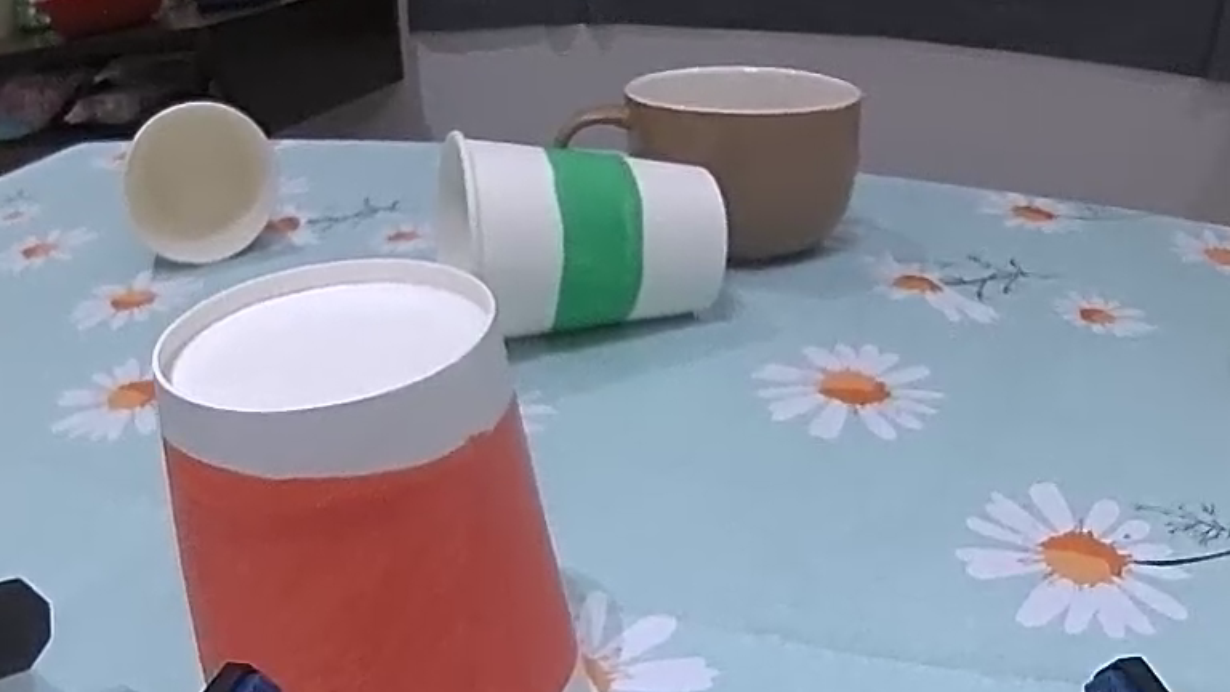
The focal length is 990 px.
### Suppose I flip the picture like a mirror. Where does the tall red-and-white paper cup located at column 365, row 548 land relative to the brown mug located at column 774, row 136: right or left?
right

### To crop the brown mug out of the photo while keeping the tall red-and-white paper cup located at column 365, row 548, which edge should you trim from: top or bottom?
top

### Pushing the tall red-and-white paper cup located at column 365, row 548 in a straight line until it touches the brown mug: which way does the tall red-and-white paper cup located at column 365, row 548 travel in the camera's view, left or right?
right

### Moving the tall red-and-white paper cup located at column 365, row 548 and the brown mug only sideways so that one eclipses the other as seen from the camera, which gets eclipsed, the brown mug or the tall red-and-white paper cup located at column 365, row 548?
the brown mug

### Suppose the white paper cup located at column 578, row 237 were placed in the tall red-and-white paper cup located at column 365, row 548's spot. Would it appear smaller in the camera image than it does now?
no

